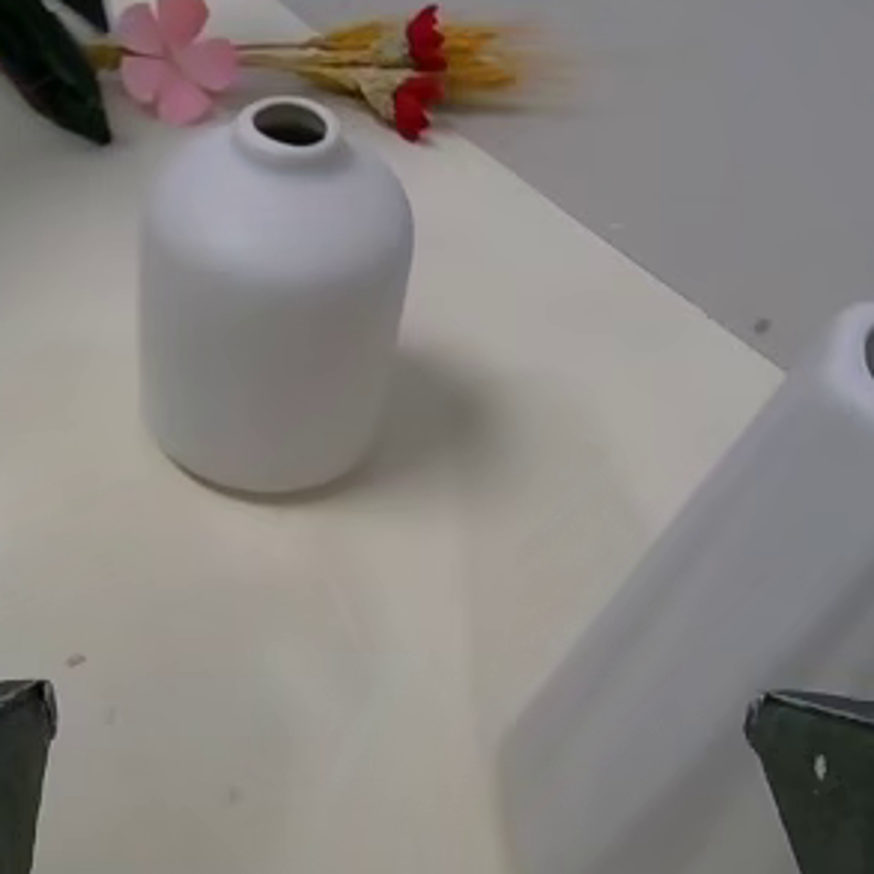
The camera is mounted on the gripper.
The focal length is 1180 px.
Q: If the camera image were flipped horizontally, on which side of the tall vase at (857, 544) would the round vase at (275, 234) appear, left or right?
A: right
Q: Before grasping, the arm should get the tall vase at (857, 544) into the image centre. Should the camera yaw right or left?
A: right
